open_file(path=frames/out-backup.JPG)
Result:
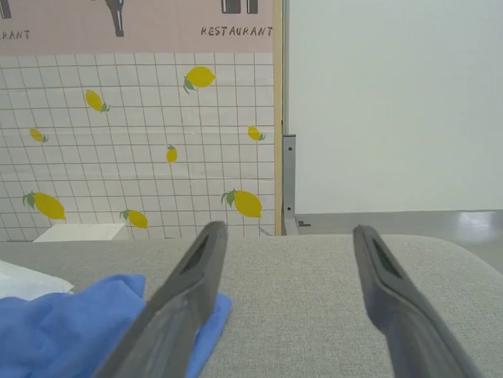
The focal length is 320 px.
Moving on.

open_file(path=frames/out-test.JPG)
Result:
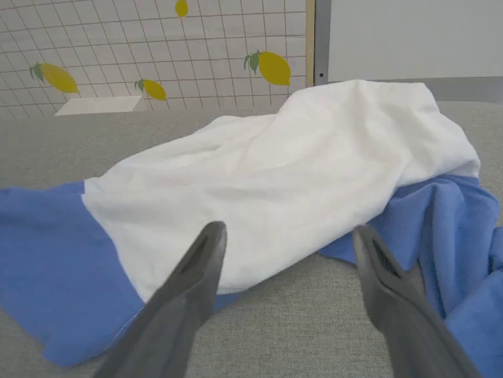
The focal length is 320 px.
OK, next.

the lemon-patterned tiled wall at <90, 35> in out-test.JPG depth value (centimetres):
83.1
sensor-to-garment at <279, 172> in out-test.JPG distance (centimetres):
22.7
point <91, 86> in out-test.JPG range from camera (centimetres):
93.1
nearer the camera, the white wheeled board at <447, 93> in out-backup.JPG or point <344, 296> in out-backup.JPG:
point <344, 296> in out-backup.JPG
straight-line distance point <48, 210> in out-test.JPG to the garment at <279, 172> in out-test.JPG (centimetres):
16.0
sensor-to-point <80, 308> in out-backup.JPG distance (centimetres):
24.5
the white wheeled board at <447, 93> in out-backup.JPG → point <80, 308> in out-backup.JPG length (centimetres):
113.0
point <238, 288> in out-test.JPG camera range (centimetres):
18.2
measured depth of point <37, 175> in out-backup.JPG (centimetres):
95.9
